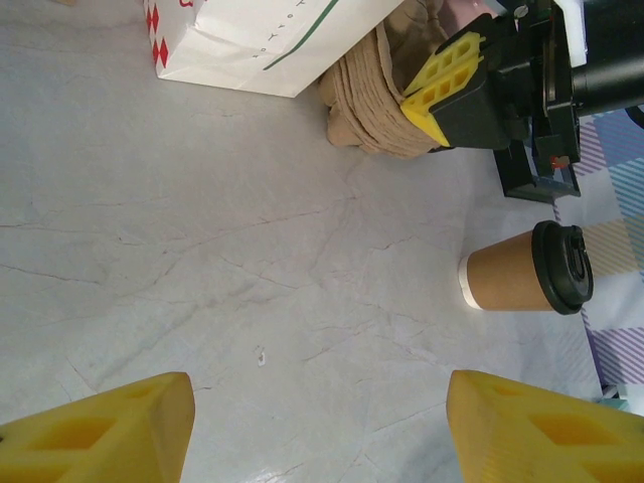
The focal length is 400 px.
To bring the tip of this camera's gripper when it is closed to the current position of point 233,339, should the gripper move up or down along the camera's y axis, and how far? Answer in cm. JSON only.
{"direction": "down", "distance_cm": 2.4}

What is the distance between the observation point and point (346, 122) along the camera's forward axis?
29.8cm

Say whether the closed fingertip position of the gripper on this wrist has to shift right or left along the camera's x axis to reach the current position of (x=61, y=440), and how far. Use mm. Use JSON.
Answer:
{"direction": "left", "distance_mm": 46}

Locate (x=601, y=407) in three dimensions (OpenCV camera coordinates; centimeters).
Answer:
(5.1, 3.0, 7.1)

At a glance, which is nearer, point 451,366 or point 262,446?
point 262,446

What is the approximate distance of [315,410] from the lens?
26.7 centimetres

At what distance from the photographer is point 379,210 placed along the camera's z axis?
0.36 meters

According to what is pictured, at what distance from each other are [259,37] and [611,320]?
0.72m

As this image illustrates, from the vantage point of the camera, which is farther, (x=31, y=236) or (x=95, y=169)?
(x=95, y=169)

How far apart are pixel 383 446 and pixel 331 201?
19.3 cm

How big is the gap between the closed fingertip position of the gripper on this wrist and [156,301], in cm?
15.4

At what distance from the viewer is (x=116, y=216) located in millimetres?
215

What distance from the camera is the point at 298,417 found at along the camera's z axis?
0.26 m

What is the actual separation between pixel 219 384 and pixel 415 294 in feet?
0.67

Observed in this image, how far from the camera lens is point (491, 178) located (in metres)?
0.53

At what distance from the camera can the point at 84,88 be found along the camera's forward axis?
0.22 meters

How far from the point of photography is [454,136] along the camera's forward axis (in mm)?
247

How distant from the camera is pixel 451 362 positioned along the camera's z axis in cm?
37.6

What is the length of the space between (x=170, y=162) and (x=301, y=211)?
0.10 metres

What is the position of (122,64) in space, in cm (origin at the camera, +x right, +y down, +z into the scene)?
(-11.8, -10.8, 23.8)

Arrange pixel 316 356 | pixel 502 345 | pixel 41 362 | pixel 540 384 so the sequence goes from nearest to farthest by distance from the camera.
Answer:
pixel 41 362, pixel 316 356, pixel 502 345, pixel 540 384

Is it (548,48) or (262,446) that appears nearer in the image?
(548,48)

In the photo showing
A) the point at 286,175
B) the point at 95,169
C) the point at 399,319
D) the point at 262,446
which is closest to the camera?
the point at 95,169

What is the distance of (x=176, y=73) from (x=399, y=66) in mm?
195

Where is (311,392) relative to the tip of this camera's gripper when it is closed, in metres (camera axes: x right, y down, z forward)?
(-0.004, 0.067, 0.175)

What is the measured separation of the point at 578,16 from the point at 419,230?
0.23 m

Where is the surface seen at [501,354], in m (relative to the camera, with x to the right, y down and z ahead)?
(0.207, 0.125, 0.438)
